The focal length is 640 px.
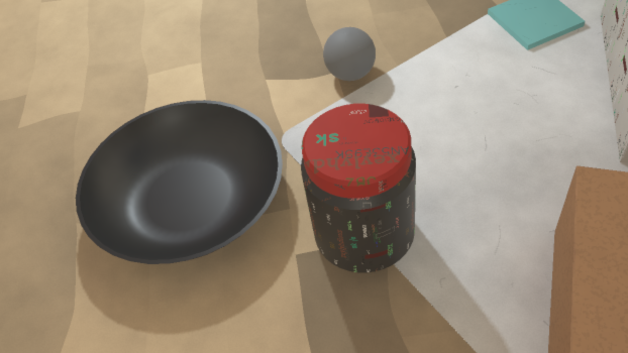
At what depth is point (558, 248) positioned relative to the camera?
38.7 centimetres

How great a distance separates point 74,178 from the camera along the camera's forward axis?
0.499 meters

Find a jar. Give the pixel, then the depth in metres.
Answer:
(360, 186), 0.343 metres

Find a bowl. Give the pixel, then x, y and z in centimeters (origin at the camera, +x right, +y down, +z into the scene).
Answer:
[179, 182], at (-10.1, 0.4, 47.9)

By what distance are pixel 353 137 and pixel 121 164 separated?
0.677ft

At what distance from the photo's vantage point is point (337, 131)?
0.366 metres

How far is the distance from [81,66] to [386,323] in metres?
0.372

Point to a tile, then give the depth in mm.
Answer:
(535, 18), 545 mm

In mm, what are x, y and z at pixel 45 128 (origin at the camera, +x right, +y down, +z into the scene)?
(-223, -40, 538)

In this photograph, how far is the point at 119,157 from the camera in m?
0.484

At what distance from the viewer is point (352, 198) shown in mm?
352

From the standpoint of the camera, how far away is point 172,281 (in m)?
0.430

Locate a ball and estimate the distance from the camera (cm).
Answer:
[349,53], 49.8 cm

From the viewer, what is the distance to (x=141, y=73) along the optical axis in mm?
568

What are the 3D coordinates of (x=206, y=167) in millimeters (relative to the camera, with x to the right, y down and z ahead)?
(-81, -6, 485)

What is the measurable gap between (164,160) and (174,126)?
0.092ft

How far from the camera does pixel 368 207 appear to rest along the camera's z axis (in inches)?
13.96
